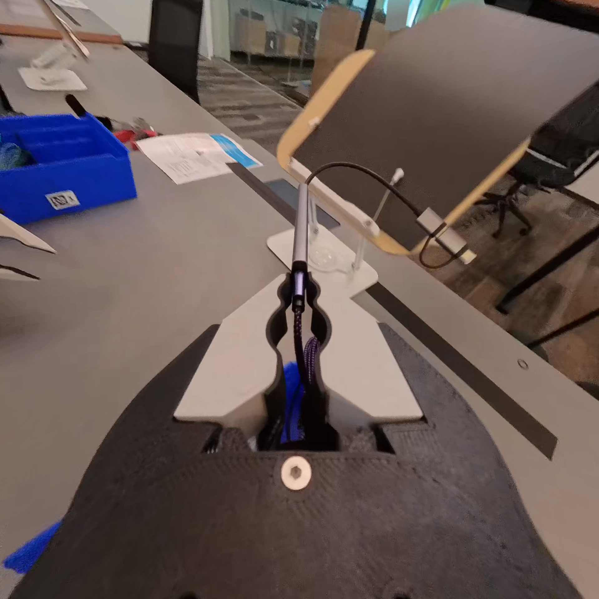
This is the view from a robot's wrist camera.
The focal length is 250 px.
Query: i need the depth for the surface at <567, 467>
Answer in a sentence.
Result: The camera sees the surface at <567, 467> at a depth of 37.5 cm.
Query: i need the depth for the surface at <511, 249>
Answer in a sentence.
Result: The camera sees the surface at <511, 249> at a depth of 211.8 cm.
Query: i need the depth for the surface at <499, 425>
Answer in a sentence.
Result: The camera sees the surface at <499, 425> at a depth of 39.7 cm.
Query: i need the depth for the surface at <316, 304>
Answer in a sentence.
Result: The camera sees the surface at <316, 304> at a depth of 10.6 cm.
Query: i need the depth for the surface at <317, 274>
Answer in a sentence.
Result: The camera sees the surface at <317, 274> at a depth of 53.0 cm.
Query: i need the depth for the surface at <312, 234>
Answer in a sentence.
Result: The camera sees the surface at <312, 234> at a depth of 59.8 cm.
